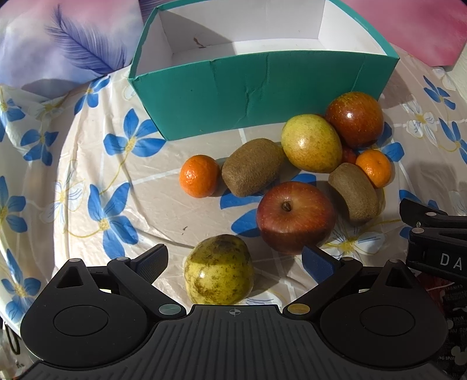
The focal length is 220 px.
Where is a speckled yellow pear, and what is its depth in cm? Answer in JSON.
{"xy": [218, 268], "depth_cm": 15.4}
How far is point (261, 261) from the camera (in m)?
0.207
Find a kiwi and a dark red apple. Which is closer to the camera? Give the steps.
Kiwi: pixel (253, 165), depth ≈ 20.1 cm
Dark red apple: pixel (295, 215), depth ≈ 16.6 cm
Depths: 16.6 < 20.1
Closer: dark red apple
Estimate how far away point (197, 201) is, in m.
0.235
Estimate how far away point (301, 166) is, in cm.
20.9
